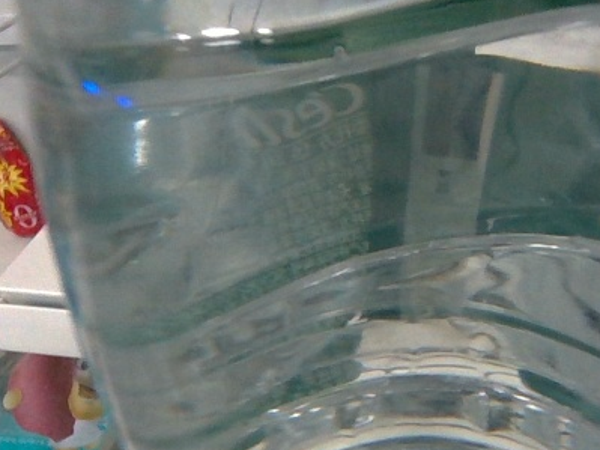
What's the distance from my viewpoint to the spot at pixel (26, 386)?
0.556 m or so.
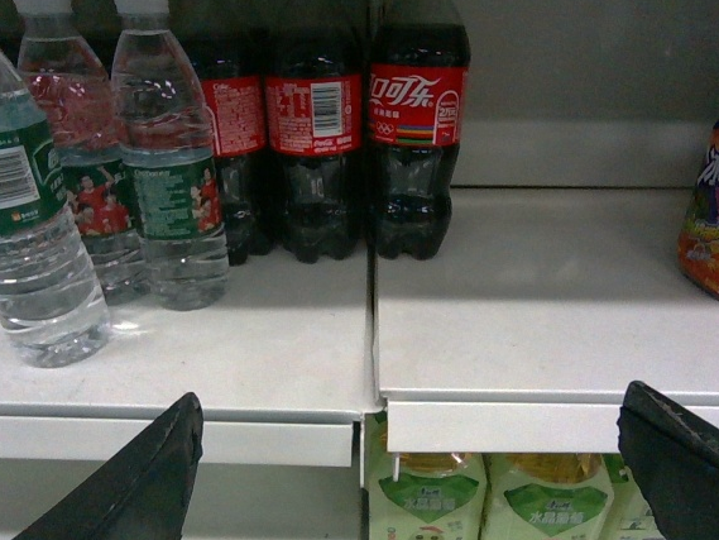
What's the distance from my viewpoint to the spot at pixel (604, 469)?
0.382 m or so.
